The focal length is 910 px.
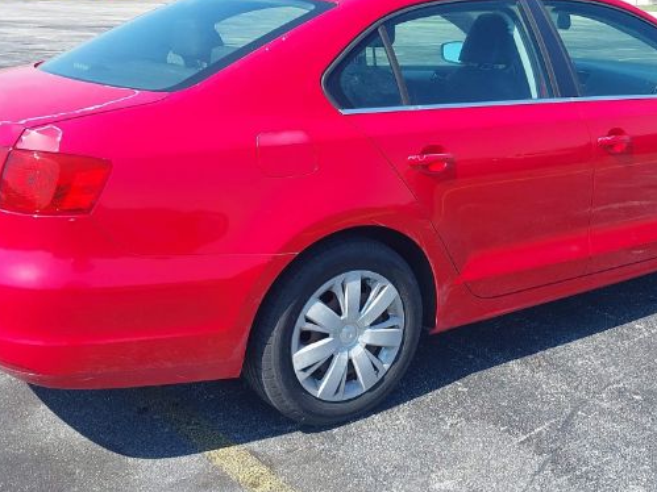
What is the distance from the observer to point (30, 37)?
21344 mm

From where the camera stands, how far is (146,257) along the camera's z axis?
111 inches

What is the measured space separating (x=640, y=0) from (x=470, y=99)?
56.1 metres

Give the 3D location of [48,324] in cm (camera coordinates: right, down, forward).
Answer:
(-83, 23, 278)

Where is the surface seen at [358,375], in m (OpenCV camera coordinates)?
(0.11, 0.47, 3.34)

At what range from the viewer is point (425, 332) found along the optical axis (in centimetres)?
380

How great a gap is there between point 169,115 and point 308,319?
0.85 meters

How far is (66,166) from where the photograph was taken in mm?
2717

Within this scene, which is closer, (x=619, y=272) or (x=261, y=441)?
(x=261, y=441)

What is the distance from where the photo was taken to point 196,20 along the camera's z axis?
3653 millimetres

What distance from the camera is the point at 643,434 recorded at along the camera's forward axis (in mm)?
3285

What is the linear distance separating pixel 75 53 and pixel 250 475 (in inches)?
73.9

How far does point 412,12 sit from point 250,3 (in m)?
0.66

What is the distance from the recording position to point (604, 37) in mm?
4020

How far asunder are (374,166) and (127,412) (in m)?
1.33

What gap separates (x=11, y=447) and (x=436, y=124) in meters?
1.89

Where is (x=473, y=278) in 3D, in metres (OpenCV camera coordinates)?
(0.57, 0.13, 3.58)

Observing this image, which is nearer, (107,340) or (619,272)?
(107,340)

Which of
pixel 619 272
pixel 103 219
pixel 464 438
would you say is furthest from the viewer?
pixel 619 272

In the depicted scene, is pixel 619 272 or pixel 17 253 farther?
pixel 619 272

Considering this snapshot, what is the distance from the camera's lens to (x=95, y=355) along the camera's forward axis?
2.87m

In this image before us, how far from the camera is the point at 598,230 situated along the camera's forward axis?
394cm

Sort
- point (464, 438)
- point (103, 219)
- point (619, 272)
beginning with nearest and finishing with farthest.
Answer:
point (103, 219), point (464, 438), point (619, 272)
